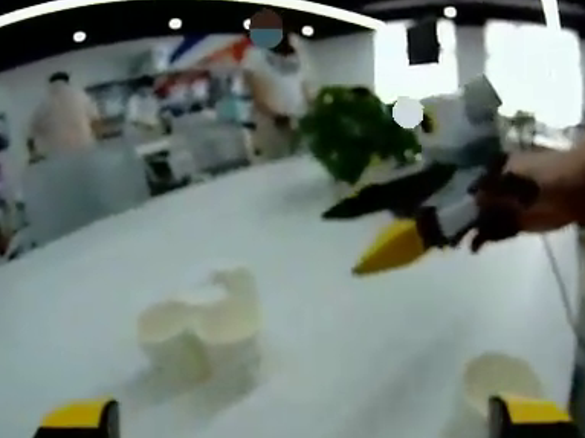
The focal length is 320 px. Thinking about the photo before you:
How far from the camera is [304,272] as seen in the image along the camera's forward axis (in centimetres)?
54.4

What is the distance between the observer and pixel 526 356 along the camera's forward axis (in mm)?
303

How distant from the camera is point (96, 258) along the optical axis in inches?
26.38

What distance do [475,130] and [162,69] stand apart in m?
5.60

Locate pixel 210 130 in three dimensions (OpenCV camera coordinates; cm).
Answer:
(-69.9, -77.1, 267.0)

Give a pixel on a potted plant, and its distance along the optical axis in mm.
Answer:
(362, 132), 719 mm

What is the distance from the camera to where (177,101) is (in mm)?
4913

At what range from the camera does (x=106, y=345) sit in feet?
1.28

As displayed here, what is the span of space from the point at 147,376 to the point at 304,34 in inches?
296.27

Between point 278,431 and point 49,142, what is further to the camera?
point 49,142

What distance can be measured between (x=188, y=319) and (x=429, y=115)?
0.30 meters

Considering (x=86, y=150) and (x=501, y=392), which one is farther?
(x=86, y=150)

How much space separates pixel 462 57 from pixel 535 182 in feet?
19.46

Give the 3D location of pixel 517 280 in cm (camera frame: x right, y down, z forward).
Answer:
(38.7, 9.2, 45.8)

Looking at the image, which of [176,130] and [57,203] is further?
[176,130]

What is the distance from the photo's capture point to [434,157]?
0.27 meters

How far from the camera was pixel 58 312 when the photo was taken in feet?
1.55

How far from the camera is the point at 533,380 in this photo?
180 millimetres
